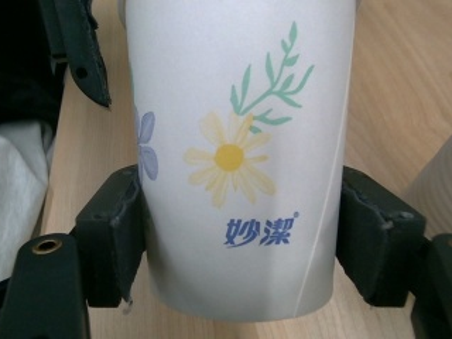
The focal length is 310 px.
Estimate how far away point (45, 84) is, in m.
0.305
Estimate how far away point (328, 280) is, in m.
0.085
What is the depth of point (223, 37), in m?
0.064
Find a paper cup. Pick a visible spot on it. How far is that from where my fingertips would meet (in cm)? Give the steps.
Where the fingertips would meet: pixel (234, 187), depth ≈ 11.2 cm
Paper cup: pixel (240, 62), depth ≈ 6.5 cm
Ahead = object depth − fingertip depth = 6.5 − 11.2 = -4.7 cm
Right of the fingertips ≈ -0.2 cm
Down from the fingertips ≈ -2.9 cm
Distance = √(ahead² + right² + down²) = √((-4.7)² + (-0.2)² + (-2.9)²) = 5.5 cm
